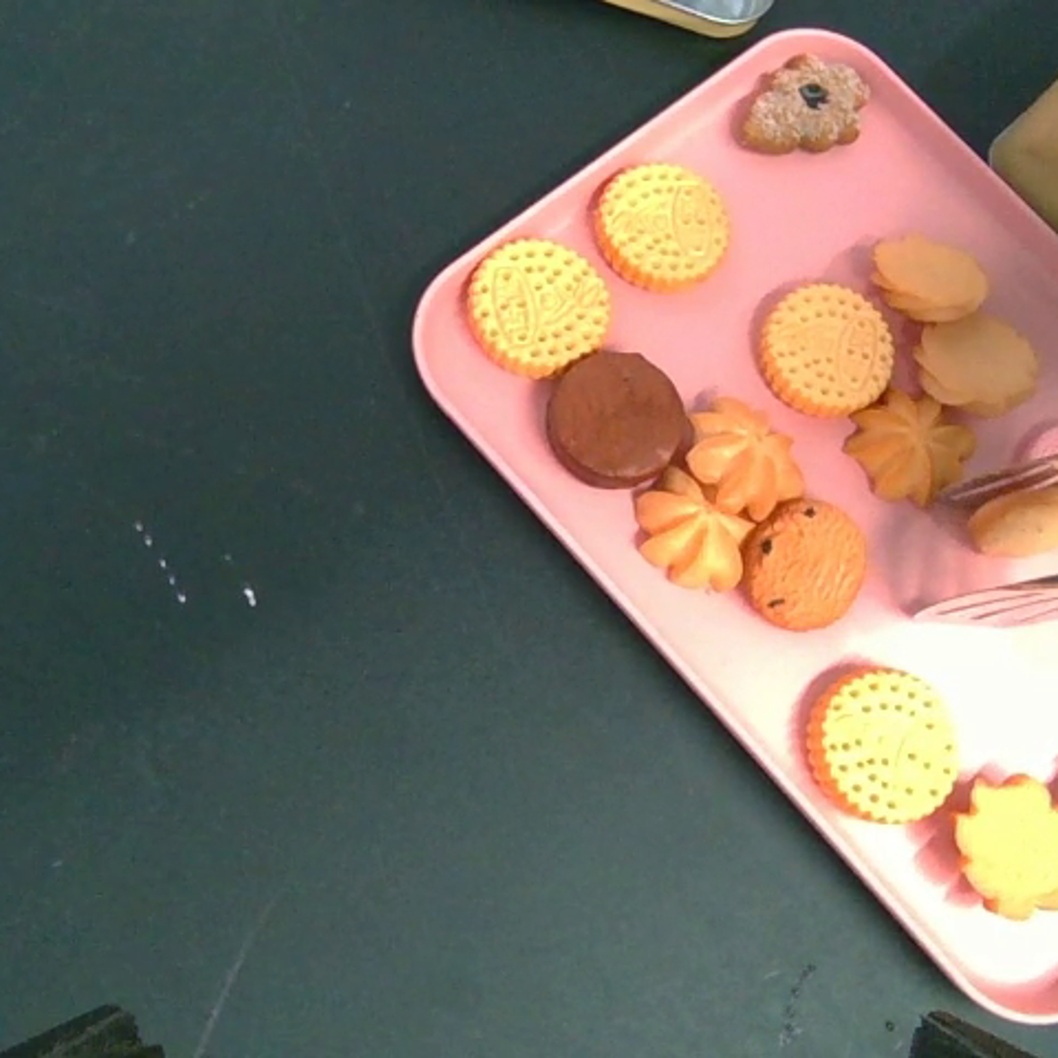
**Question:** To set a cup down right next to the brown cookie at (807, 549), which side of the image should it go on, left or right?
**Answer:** Right

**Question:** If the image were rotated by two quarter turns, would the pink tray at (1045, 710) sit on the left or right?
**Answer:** Left

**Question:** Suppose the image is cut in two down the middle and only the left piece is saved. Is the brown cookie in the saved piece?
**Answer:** No

